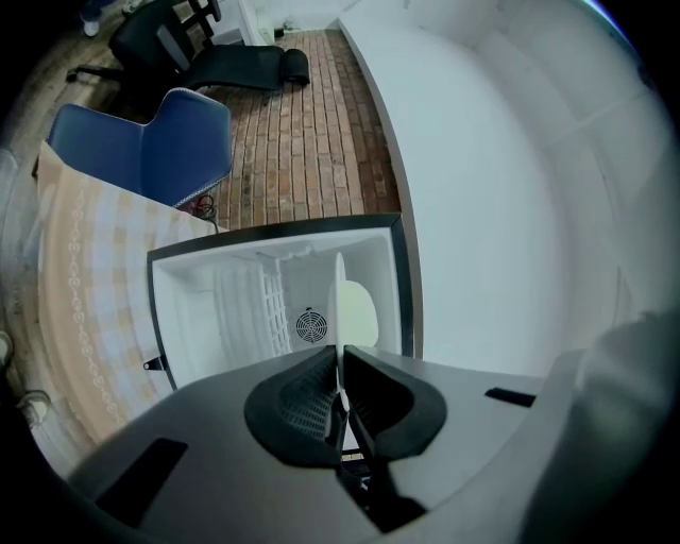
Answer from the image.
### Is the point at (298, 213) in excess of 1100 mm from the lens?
no

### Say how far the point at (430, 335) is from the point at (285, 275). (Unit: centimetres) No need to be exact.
about 52 cm

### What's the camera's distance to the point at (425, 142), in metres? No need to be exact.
about 0.50 m

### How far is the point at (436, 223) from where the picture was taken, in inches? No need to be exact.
about 20 in

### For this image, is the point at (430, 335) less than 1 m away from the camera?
yes

